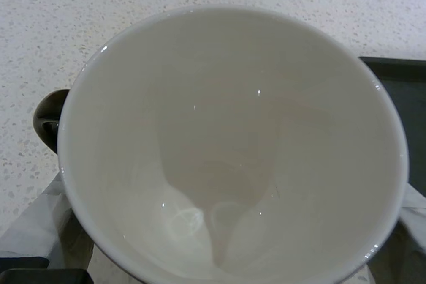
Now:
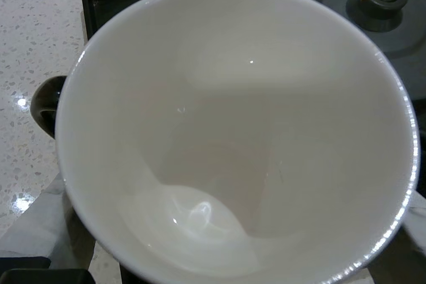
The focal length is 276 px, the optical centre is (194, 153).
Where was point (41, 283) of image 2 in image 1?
on the gripper
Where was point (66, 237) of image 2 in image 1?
on the gripper
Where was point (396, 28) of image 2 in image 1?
out of view
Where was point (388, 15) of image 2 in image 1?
out of view
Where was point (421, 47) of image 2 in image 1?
out of view
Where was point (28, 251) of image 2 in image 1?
on the gripper
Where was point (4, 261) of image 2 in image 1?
on the gripper
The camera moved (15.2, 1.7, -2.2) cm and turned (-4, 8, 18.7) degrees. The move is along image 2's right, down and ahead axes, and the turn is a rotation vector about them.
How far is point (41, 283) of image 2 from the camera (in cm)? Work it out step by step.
Match in image 1: it moves with the camera, so can't triangulate
Depth ≈ 6.7 cm
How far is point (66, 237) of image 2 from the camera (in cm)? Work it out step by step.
Match in image 1: it moves with the camera, so can't triangulate
Depth ≈ 8.4 cm
